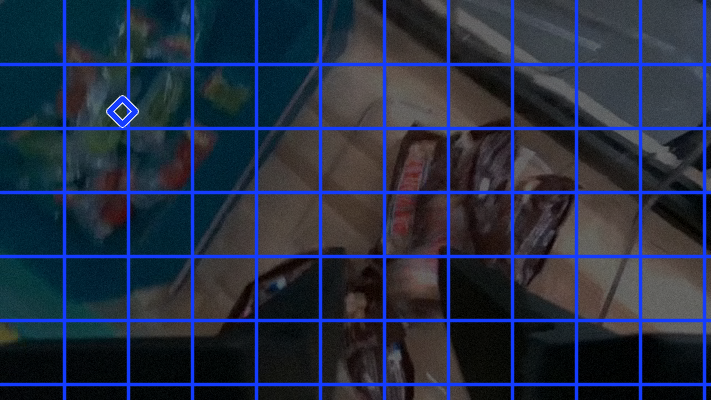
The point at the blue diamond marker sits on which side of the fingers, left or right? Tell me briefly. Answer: Left.
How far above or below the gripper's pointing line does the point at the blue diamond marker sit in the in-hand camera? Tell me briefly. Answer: 0.024 m up in the tool frame.
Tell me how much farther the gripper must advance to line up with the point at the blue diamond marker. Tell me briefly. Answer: It's 0.173 m.
